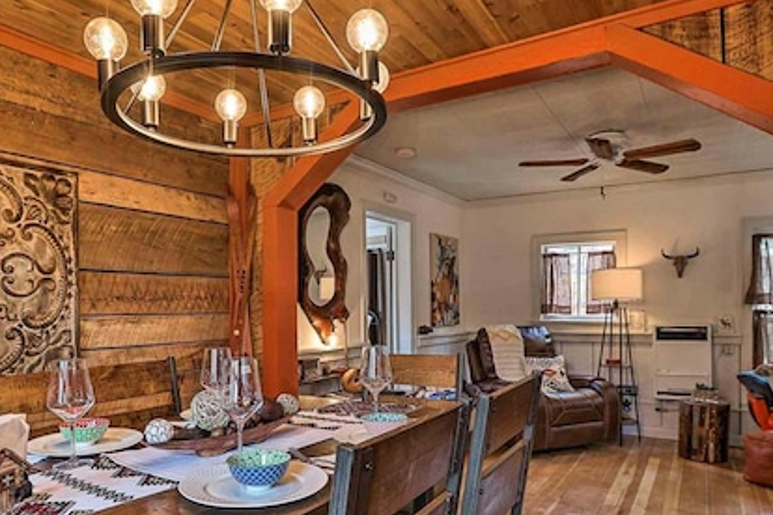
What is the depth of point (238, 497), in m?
1.160
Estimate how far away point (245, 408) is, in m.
1.324
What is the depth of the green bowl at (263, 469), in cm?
114.8
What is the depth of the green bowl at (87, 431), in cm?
154.4
